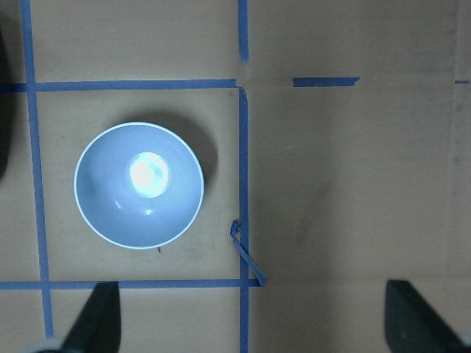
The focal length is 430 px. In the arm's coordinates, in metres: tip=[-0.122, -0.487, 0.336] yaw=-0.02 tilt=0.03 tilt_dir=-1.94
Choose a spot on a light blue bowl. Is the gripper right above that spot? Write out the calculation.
Light blue bowl: at (138, 180)
Spot straight below the gripper: (235, 141)
Offset right in the image: about -0.112 m
Offset up in the image: about -0.045 m
Image right, in the arm's axes = (cos(yaw), sin(yaw)) = (cos(-0.02), sin(-0.02)) = (1.000, -0.020)
Image up, in the arm's axes = (-sin(yaw), cos(yaw)) = (0.020, 1.000)
Move = offset right * image right + offset up * image up = -0.112 * (1.000, -0.020) + (-0.045) * (0.020, 1.000) = (-0.113, -0.043) m
New position = tip + move = (-0.122, -0.487) + (-0.113, -0.043) = (-0.235, -0.530) m
Length of the move = sqrt((-0.113)^2 + (-0.043)^2) = 0.121 m
Lined up (within 0.02 m)? 0.121 >= 0.02, so no
